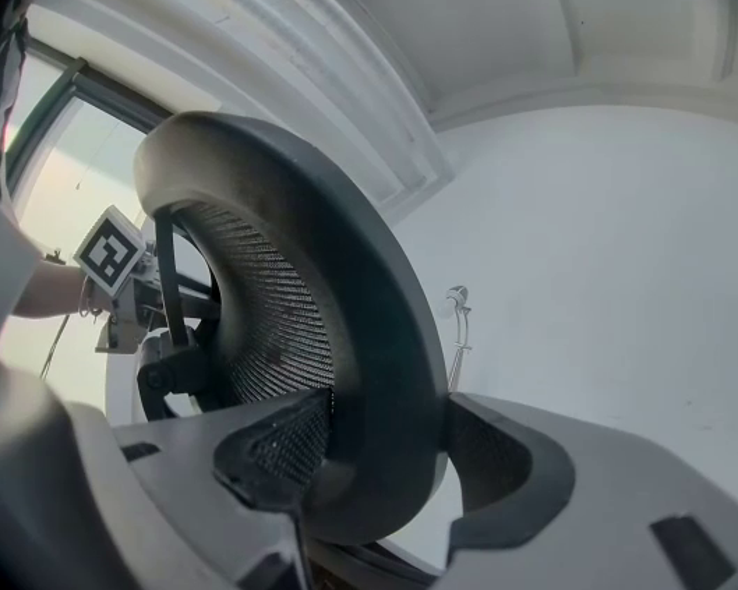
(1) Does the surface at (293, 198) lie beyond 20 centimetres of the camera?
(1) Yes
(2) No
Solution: (2)
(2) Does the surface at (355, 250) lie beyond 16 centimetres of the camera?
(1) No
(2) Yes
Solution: (1)
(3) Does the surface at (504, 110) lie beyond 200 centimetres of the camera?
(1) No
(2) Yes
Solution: (1)
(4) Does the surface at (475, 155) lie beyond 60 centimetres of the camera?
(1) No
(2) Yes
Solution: (2)
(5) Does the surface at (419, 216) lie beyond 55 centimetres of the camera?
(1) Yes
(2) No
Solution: (1)
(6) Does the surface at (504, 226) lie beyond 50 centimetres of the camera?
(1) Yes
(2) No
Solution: (1)
